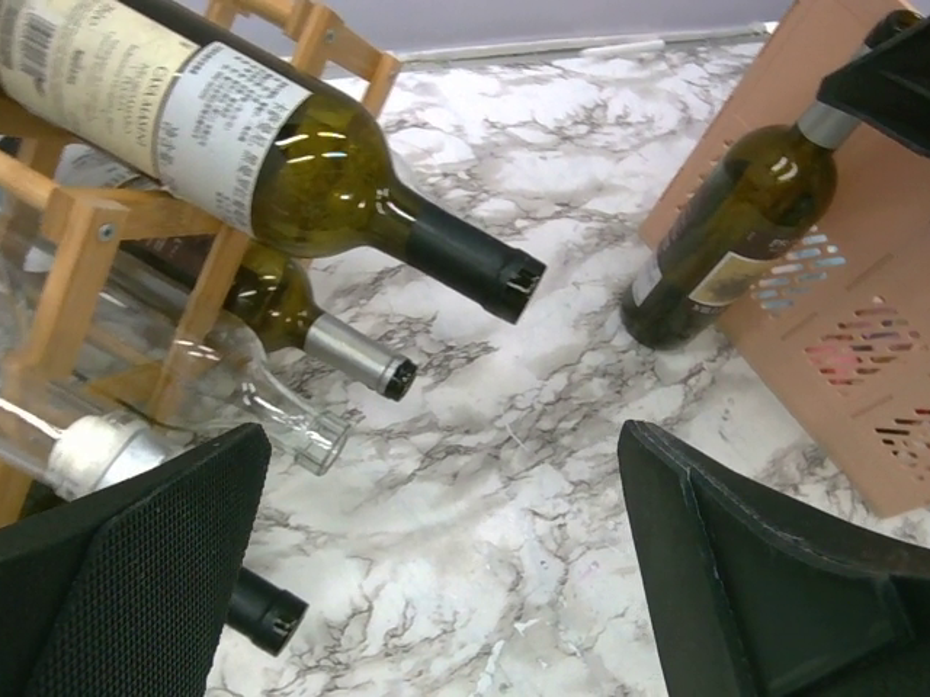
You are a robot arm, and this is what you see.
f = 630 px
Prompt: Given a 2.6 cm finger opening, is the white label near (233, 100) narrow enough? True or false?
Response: False

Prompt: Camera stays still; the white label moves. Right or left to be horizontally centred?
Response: Right

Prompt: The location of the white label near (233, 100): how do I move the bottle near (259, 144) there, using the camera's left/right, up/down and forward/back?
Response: 1.0 cm left, 1.7 cm up and 0.0 cm forward

